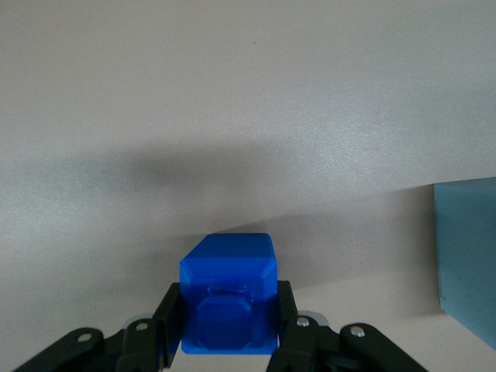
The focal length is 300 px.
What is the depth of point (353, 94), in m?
0.198
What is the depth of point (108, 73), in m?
0.201
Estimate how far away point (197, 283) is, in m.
0.130
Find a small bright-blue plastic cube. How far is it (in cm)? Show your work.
Position in the image: (228, 275)
Edges: (180, 293), (277, 293)
Size in pixels = 277 - 180 = 97 px
True size ≈ 4.3 cm
Distance from the camera = focal length × true size / size in pixels = 300 × 4.3 / 97 = 13.3 cm
